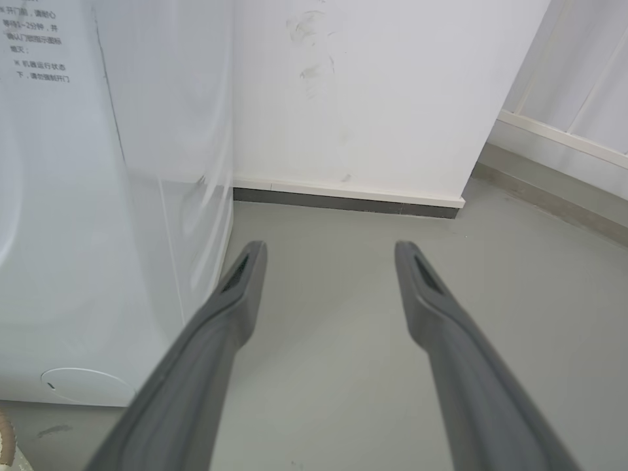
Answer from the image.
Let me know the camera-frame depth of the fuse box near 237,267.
Can't see any fuse box
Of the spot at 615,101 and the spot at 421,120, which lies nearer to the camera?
The spot at 421,120
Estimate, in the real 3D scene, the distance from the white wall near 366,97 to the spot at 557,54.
1.009m
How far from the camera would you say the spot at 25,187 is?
0.234m
